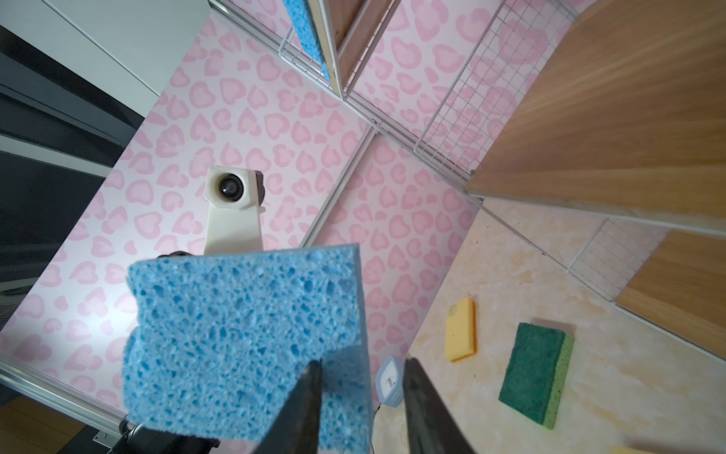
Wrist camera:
(1) Guess the length of the yellow sponge at pixel (459,344). Measure in meters.
Solution: 0.115 meters.
(2) Depth comparison between the green sponge at pixel (530,393) and the blue sponge at pixel (238,317): which is farther?
Solution: Looks like the green sponge.
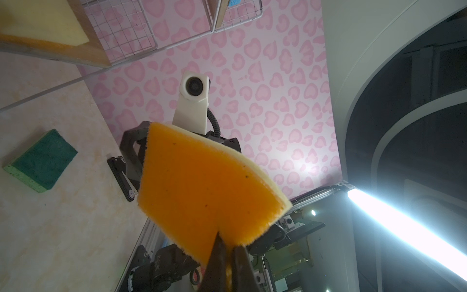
(3) Depth comparison between the green sponge at pixel (38,167) and the central yellow sponge at pixel (206,192): which is farther?
Solution: Looks like the green sponge.
